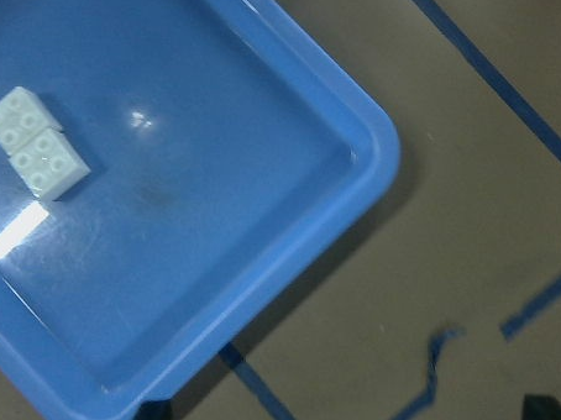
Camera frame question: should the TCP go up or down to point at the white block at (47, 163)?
Up
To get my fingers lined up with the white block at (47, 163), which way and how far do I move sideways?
Left by 168 mm
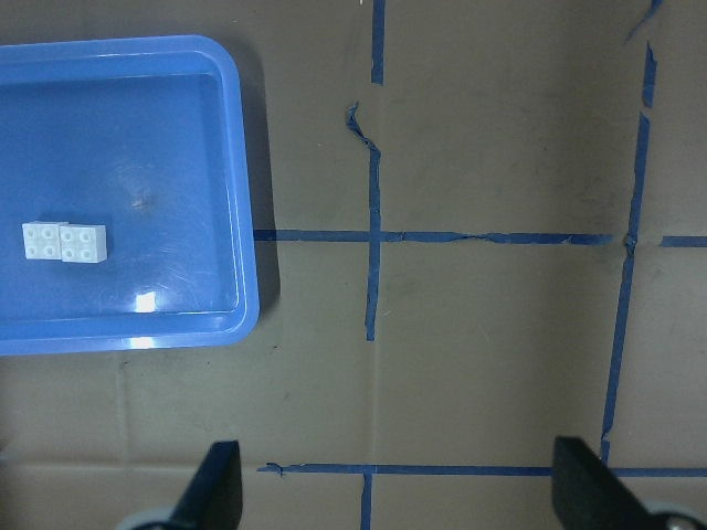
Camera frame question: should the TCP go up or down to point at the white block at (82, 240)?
Up
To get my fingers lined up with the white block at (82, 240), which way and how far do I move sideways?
Left by 256 mm
